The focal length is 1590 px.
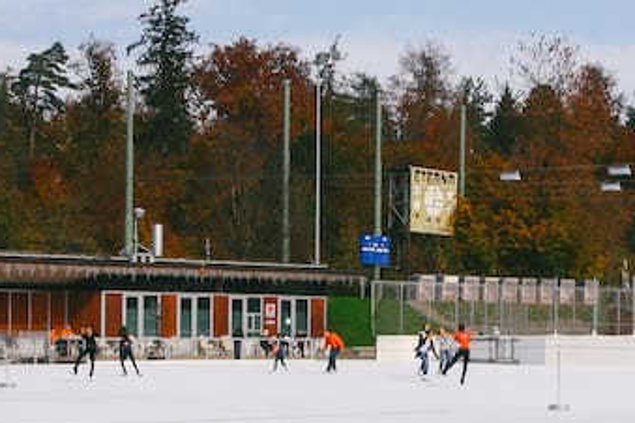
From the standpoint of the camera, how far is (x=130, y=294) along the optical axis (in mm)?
61977

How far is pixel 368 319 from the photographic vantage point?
6851 centimetres

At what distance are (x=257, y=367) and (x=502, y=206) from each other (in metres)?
31.0

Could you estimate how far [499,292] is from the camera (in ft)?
207

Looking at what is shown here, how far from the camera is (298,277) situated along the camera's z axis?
222ft

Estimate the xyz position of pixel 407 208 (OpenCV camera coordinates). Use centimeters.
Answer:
(411, -13, 7295)

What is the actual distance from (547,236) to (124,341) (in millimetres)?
37877

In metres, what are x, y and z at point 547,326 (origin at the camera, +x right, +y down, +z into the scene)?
(8.77, 4.37, 60.37)

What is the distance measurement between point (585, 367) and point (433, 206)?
70.1 ft

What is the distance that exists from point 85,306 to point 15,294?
2754 millimetres

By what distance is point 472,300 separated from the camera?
213ft

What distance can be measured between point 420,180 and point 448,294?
874 centimetres

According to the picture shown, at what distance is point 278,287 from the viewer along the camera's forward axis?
66836 millimetres

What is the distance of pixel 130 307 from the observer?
2441 inches

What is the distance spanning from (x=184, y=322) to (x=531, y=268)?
21.2 metres

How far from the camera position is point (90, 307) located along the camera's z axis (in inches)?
2425

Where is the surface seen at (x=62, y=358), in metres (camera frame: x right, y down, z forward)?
(-8.83, 5.09, 55.13)

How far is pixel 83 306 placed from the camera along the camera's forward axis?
61.8 meters
